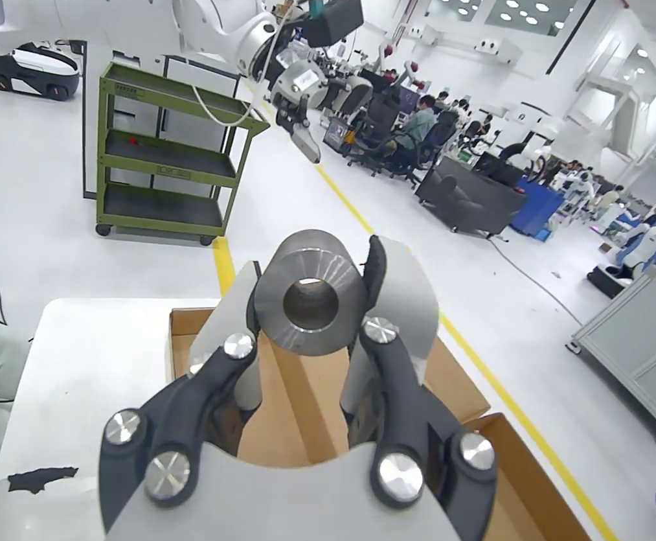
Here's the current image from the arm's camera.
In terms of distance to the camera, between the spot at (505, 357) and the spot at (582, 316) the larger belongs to the spot at (582, 316).
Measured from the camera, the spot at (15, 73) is 2.16 meters away.
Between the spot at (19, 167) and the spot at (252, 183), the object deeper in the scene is the spot at (252, 183).
